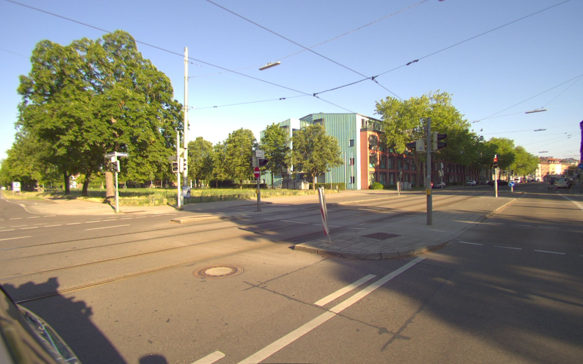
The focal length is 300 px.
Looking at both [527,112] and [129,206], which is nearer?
[129,206]

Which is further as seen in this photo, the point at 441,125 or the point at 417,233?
the point at 441,125

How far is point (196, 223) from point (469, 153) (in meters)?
71.9

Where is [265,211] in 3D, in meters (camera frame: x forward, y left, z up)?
(15.55, 1.11, -1.54)

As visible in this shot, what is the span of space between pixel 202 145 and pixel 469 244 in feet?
200

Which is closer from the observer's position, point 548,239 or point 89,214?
point 548,239

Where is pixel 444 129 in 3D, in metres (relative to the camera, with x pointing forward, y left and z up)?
(49.76, -25.84, 8.18)

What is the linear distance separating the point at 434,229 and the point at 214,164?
45805mm

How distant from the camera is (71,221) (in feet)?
44.5

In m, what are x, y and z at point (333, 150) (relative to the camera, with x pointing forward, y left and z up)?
(39.48, -6.06, 3.80)

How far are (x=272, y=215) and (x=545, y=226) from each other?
9973mm

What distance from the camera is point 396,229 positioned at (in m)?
9.35

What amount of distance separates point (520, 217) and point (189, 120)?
22.4 m

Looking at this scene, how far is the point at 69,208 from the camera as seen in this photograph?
19339 millimetres

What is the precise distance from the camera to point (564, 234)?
8.54m

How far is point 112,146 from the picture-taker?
81.5 feet

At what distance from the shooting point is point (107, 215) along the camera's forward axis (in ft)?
54.6

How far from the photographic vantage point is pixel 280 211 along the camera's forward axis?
15149 mm

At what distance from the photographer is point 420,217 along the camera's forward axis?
1249 cm

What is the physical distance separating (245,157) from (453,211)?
43336mm

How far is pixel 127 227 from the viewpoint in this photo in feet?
35.6

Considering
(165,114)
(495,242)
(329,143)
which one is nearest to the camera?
(495,242)

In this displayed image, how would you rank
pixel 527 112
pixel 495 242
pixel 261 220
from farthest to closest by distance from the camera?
pixel 527 112 > pixel 261 220 > pixel 495 242
